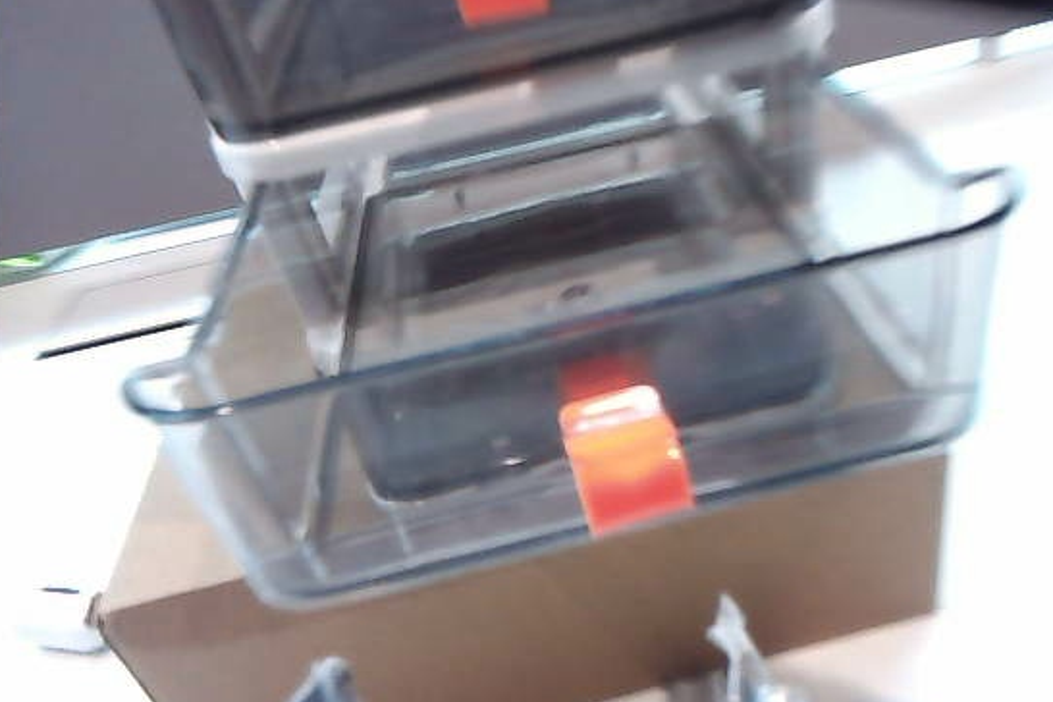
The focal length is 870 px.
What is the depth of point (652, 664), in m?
0.271
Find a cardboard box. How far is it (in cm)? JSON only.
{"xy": [485, 650], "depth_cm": 25.7}
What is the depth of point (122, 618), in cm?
23.2
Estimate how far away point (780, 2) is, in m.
0.172
